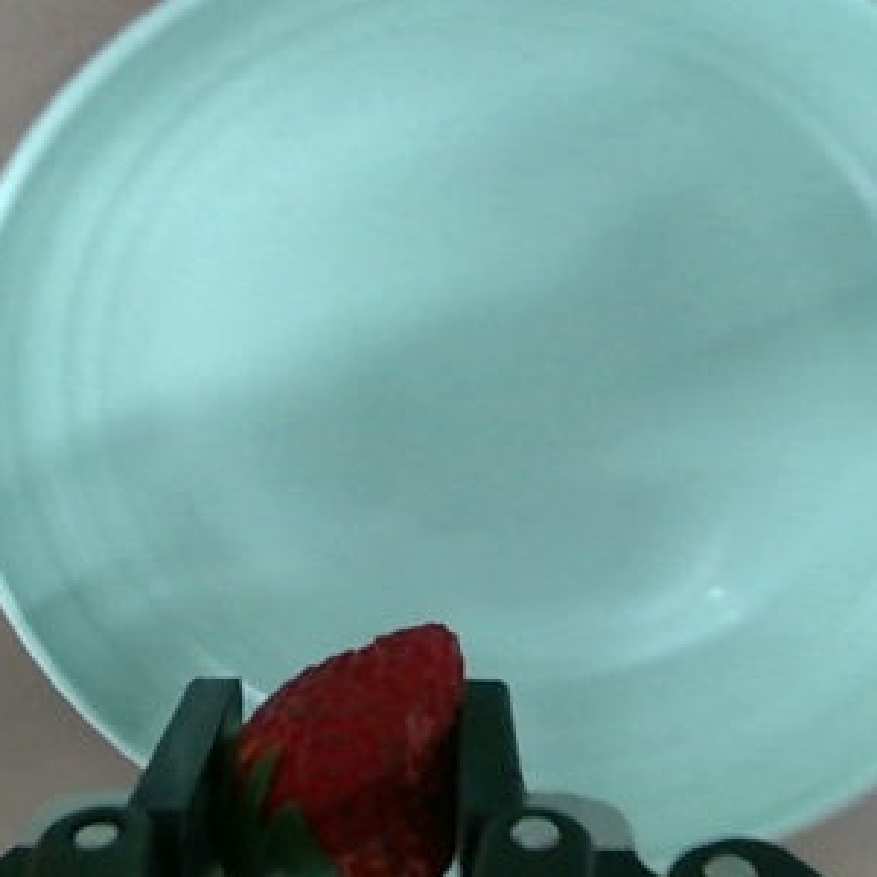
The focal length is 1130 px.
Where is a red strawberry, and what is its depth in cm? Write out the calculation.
Pixel: (342, 799)
Edges: (233, 775), (455, 785)
Size in pixels = √((455 − 233)² + (785 − 775)²) = 222 px
Physical size ≈ 2.7 cm
Distance from the camera = focal length × physical size / size in pixels = 1130 × 2.7 / 222 = 13.7 cm
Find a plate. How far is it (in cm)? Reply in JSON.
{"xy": [543, 275], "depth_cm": 20.4}
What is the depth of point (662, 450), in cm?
21.8
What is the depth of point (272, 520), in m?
0.228
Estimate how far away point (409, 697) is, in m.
0.142
